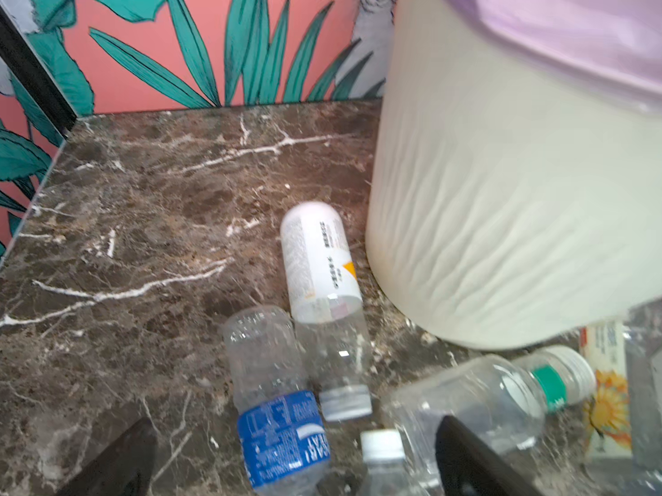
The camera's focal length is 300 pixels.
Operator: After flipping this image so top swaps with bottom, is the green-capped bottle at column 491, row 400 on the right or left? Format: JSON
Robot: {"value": "right"}
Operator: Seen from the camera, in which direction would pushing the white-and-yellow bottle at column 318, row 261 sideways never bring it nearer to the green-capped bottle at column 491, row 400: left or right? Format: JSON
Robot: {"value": "left"}
